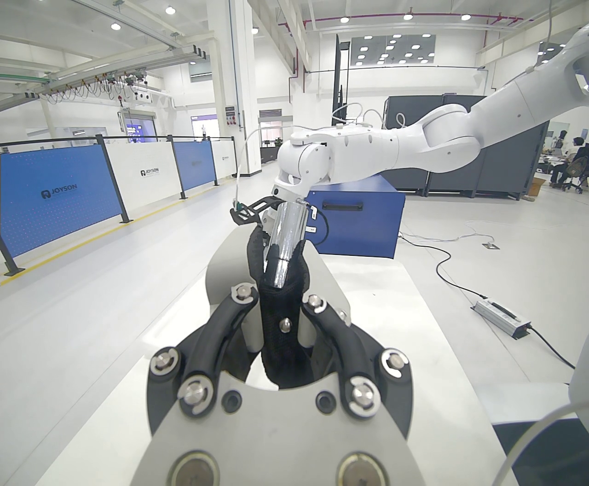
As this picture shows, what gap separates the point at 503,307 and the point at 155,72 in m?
9.011

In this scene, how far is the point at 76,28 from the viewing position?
155.16 inches

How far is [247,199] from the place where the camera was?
4.148 m

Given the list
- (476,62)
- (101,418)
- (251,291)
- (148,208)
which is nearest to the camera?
(251,291)

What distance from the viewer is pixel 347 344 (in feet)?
0.248

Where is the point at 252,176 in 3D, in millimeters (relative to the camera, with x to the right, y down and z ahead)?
(-854, -2034, 6375)

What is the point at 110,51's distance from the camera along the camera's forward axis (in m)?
4.986

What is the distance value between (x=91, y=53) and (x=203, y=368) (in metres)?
8.082

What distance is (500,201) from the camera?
350.4 cm

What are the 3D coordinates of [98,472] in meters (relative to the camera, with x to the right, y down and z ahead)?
(-0.237, 0.290, 0.245)

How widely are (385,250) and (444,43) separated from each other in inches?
344.95

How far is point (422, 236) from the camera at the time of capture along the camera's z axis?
7.834ft

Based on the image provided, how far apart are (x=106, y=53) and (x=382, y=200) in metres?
7.883

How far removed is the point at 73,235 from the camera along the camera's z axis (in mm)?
2659

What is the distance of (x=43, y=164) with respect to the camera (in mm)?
2126

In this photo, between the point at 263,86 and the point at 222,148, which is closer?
the point at 222,148

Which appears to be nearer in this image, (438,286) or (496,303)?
(496,303)

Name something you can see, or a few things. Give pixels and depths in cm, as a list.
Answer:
- chrome cylinder (285, 240): 12.2 cm
